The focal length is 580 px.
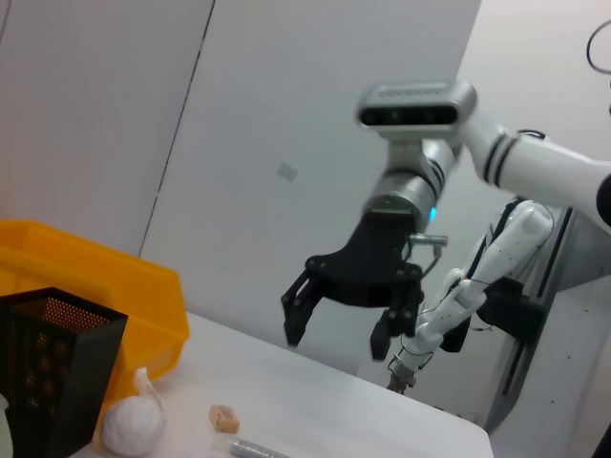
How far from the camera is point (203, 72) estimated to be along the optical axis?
93.6cm

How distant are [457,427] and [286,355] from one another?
0.257m

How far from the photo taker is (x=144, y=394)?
499 mm

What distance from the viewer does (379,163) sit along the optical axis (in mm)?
883

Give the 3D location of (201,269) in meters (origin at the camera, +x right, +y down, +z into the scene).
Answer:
(-0.159, 0.062, 0.947)

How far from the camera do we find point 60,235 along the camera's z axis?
637mm

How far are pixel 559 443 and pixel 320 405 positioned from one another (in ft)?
5.353

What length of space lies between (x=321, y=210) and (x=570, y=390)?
1.507 m

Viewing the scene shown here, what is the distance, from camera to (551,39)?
236.5 cm

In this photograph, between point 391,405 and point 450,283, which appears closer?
point 391,405

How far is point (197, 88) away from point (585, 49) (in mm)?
1986

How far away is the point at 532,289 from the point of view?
210.6 centimetres

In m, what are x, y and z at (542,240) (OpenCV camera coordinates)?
(0.788, 0.030, 1.900)

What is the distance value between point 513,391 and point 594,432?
0.986 ft

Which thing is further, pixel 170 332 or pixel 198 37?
pixel 198 37

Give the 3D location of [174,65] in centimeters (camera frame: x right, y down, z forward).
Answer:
(-19.1, -25.4, 89.1)

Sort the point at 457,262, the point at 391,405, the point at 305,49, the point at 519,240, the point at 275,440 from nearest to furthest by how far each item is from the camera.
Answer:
the point at 275,440 → the point at 391,405 → the point at 305,49 → the point at 519,240 → the point at 457,262

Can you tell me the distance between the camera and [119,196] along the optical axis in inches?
34.12

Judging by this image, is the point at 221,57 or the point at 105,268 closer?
the point at 105,268

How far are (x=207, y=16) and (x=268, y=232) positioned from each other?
0.358 m

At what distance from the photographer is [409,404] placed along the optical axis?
0.819 metres

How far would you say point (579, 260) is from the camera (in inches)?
78.11

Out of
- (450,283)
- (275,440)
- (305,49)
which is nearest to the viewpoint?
(275,440)
